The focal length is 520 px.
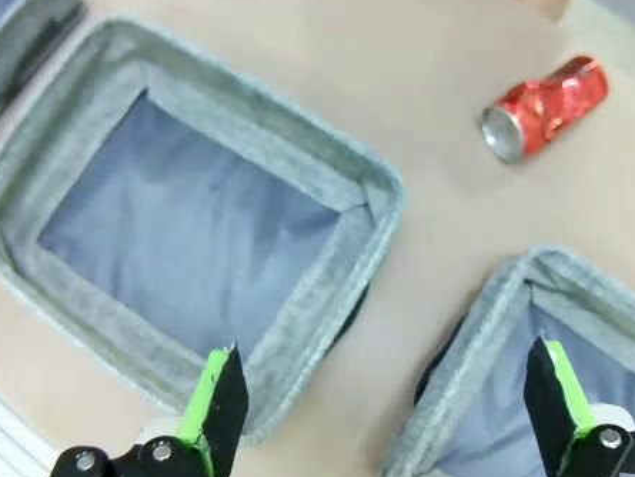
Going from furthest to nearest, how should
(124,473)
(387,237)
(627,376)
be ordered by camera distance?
(627,376) > (387,237) > (124,473)

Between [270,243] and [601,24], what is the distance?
1555 millimetres

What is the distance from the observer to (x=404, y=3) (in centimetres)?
47.4

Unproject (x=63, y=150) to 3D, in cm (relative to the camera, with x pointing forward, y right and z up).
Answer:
(41.5, -22.0, 7.4)

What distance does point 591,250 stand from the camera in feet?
1.415

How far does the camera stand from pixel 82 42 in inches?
14.31

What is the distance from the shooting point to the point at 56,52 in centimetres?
45.2

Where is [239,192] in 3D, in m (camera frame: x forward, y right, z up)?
(0.424, -0.064, 0.037)

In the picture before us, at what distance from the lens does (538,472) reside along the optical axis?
385 mm

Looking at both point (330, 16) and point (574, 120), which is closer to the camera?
point (574, 120)

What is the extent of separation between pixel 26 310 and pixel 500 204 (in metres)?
0.419

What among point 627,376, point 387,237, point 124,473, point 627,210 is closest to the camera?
point 124,473

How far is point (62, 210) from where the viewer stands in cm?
41.4

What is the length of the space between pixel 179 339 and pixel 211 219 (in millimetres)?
99

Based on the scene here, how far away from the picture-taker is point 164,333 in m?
0.399

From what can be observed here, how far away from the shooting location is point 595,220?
43.7 cm

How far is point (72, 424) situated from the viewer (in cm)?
38.5

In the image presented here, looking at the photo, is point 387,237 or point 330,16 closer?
point 387,237

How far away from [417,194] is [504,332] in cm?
13.5

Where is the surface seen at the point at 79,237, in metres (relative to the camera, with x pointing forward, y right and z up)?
(0.410, -0.199, 0.000)

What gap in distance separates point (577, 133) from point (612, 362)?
217mm

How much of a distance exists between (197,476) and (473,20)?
19.50 inches

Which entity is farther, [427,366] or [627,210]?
[627,210]
